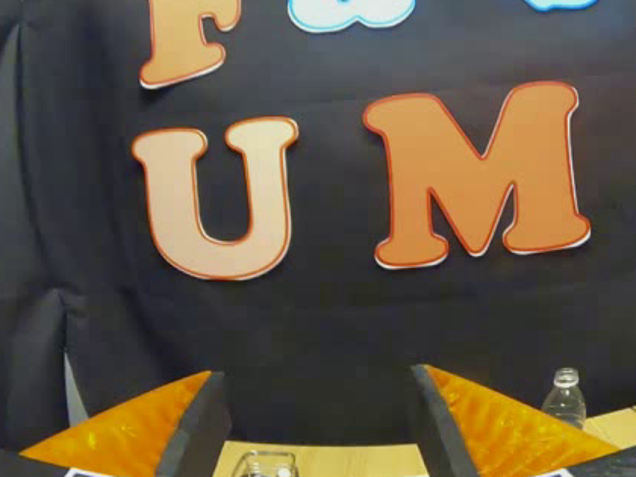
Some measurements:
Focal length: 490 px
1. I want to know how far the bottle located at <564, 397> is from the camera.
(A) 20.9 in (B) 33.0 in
A
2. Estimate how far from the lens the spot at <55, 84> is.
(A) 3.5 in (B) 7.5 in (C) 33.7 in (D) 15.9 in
C
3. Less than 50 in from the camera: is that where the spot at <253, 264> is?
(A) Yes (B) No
A
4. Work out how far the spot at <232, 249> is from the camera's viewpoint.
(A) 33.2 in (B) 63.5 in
A
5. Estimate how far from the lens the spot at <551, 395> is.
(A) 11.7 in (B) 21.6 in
B
